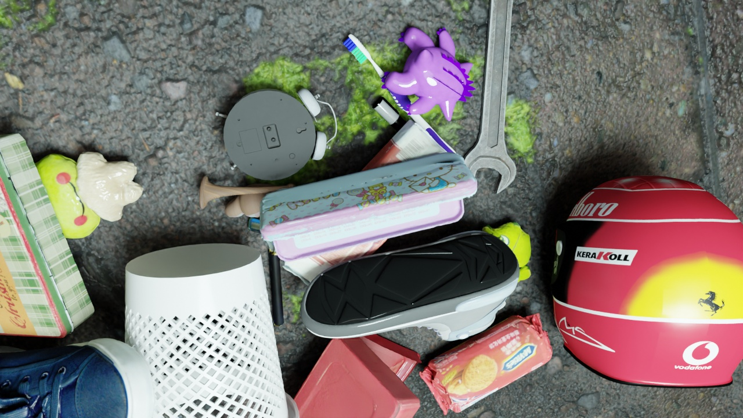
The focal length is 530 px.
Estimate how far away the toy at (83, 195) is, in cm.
54.7
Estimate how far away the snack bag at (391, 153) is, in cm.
61.3
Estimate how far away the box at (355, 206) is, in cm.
54.1
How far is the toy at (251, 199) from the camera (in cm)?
58.6
